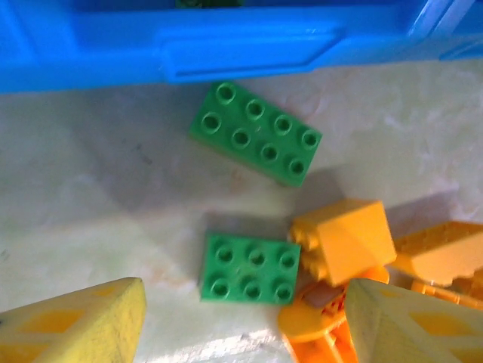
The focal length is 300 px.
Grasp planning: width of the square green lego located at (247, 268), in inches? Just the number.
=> 1.2
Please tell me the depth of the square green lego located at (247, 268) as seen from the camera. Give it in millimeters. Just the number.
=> 145
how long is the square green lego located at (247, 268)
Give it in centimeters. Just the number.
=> 4.7
